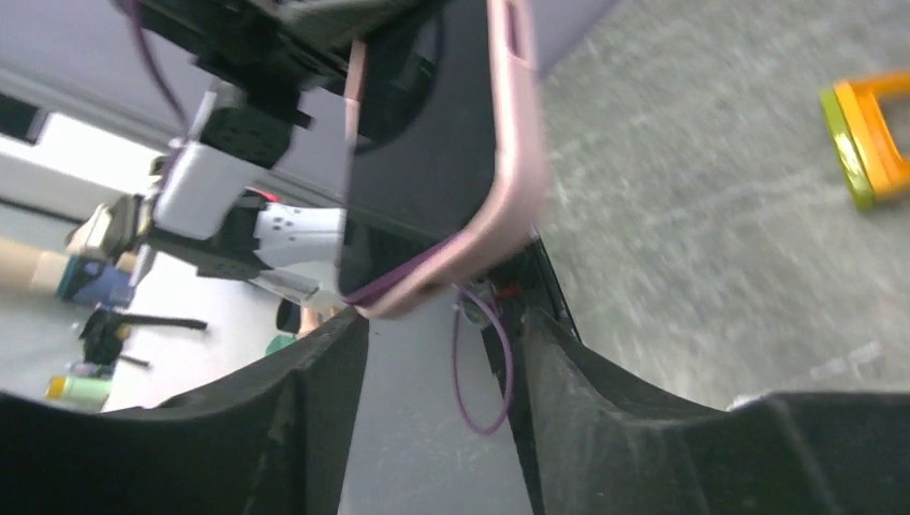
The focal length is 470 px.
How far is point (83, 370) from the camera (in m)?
2.194
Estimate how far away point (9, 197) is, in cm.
263.3
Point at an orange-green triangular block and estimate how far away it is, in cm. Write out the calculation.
Location: (851, 163)
Edge pixels: (822, 90), (868, 207)
Span in the image = sqrt((868 - 822)^2 + (207 - 90)^2) = 126 px
True span: about 10.1 cm
Depth = focal length * true span / span in the image = 470 * 10.1 / 126 = 37.7 cm
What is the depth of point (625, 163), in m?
0.533
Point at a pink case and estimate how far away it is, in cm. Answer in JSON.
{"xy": [494, 236], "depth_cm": 8.9}
